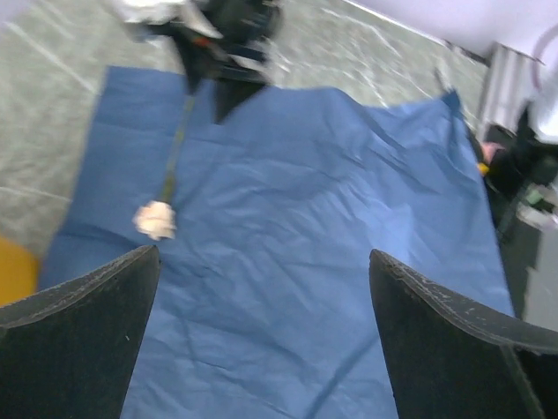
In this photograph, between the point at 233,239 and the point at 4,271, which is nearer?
the point at 4,271

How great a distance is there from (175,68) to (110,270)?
51.7cm

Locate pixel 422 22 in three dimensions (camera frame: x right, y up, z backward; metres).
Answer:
(0.268, 0.348, -0.707)

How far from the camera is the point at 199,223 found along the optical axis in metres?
0.48

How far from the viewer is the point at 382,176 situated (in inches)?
20.92

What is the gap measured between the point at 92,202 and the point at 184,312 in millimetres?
183

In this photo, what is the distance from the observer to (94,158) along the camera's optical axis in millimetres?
490

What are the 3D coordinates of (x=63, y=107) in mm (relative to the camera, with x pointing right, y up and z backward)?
(-293, 138, -512)

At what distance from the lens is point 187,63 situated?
0.41 metres

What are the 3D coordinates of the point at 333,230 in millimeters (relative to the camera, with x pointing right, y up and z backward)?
(72, -28, -504)

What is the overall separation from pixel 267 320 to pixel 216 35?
30.8cm

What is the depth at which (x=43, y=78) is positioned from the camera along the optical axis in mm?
523

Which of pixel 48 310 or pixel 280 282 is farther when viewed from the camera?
pixel 280 282

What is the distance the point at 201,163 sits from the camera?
511 millimetres

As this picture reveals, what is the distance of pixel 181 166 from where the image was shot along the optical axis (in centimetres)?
50.5

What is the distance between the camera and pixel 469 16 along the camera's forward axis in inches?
26.80

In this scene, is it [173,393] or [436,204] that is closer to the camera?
[173,393]

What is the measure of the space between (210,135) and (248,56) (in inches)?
6.95

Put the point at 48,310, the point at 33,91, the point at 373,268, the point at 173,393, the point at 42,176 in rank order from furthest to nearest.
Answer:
the point at 33,91 → the point at 42,176 → the point at 173,393 → the point at 373,268 → the point at 48,310

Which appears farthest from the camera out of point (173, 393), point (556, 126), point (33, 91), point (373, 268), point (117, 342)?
point (33, 91)

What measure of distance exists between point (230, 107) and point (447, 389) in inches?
15.11

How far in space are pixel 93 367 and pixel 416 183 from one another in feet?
1.66

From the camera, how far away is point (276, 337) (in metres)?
0.44
